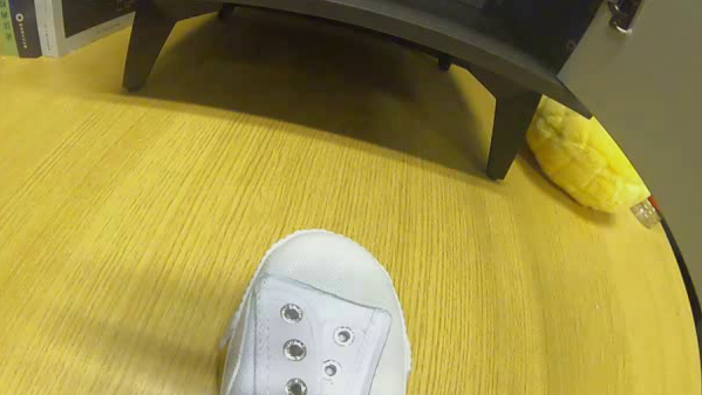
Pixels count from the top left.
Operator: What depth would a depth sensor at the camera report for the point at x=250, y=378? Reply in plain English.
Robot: I'd estimate 113mm.
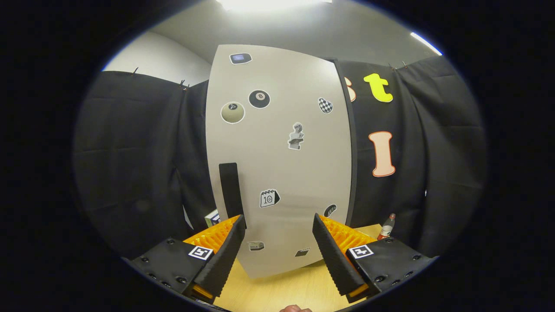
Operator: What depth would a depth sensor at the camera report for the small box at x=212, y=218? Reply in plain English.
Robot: I'd estimate 536mm.
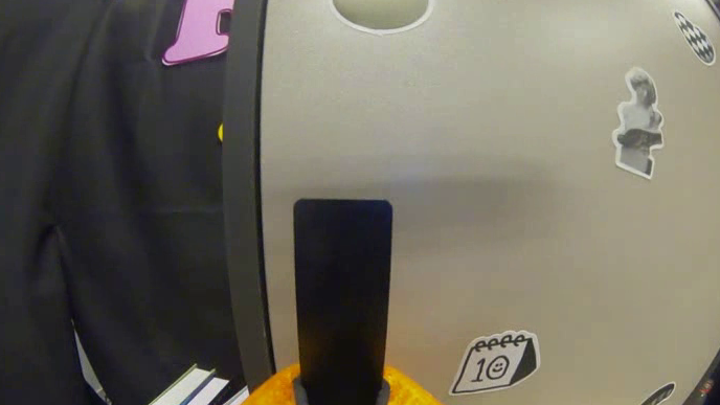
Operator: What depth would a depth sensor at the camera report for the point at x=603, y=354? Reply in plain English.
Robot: I'd estimate 134mm.
